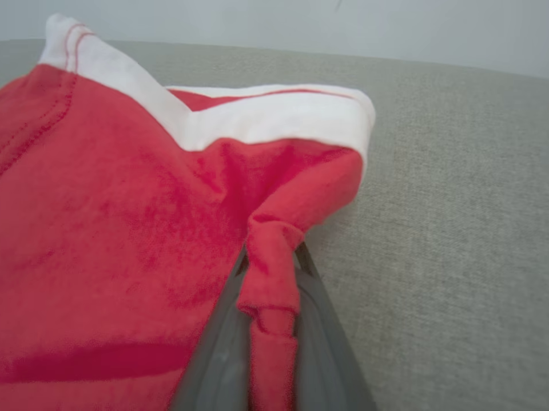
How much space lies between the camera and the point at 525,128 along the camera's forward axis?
0.168 metres

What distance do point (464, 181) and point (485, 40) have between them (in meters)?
0.323

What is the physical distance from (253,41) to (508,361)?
1.595ft

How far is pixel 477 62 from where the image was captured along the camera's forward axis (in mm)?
361

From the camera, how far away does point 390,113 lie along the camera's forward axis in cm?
18.8

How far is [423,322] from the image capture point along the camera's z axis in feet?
0.323

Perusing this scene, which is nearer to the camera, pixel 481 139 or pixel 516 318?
pixel 516 318

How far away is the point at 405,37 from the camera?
0.373m

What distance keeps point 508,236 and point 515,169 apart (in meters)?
0.049

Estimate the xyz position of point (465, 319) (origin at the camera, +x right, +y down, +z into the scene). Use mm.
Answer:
(71, 42, 97)

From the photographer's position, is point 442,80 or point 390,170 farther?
point 442,80

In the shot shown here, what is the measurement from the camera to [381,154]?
16.0 centimetres

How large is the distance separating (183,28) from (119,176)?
431 millimetres

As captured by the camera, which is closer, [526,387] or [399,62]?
[526,387]

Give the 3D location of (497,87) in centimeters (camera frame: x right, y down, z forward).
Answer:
(17.0, -9.1, 20.9)

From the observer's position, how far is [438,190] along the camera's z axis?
0.452 feet

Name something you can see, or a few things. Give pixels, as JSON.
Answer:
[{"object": "garment", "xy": [269, 274]}]

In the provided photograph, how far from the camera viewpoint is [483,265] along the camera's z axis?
11.0cm
